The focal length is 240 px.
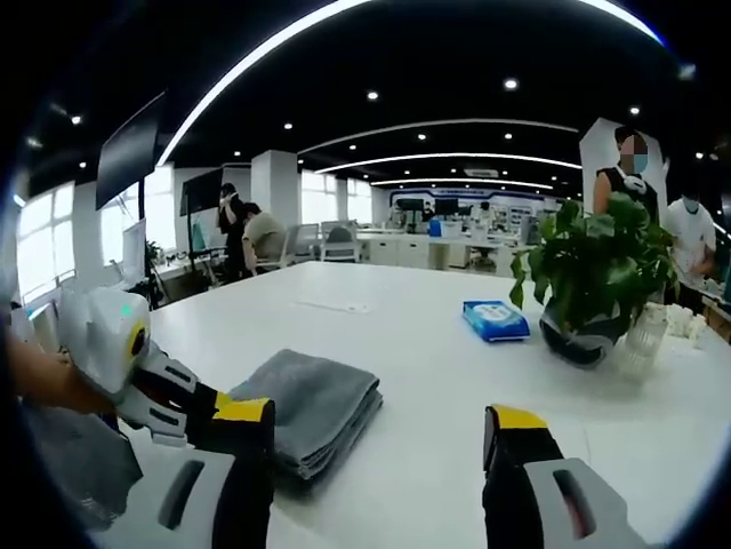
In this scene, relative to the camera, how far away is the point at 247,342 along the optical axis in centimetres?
45.8

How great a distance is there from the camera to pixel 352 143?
416.6 cm

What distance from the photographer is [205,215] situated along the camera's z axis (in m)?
3.020

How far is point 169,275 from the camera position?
1.588 meters

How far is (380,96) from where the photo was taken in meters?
2.491

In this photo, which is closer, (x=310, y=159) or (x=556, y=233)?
(x=556, y=233)

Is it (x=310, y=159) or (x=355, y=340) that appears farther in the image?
(x=310, y=159)

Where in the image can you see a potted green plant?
(595,269)

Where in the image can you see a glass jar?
(640, 337)

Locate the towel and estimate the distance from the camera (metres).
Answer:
[314, 400], 0.253 metres

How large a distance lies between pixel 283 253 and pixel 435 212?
4202 millimetres

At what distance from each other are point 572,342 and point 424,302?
428 mm

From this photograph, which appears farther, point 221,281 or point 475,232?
point 475,232

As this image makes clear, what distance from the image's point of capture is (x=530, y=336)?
1.481ft

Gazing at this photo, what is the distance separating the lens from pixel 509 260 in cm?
237.9

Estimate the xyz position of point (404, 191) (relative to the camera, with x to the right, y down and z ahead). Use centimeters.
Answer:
(74.1, -262.4, 577.1)

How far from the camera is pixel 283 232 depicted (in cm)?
206.5

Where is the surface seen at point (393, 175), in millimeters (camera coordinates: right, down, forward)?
(447, -3022, 5635)

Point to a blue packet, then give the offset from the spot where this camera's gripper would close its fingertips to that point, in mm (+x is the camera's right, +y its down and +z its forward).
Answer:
(497, 319), offset (245, -2, 336)

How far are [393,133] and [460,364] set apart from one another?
4568 mm

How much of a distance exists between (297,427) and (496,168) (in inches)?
260.94
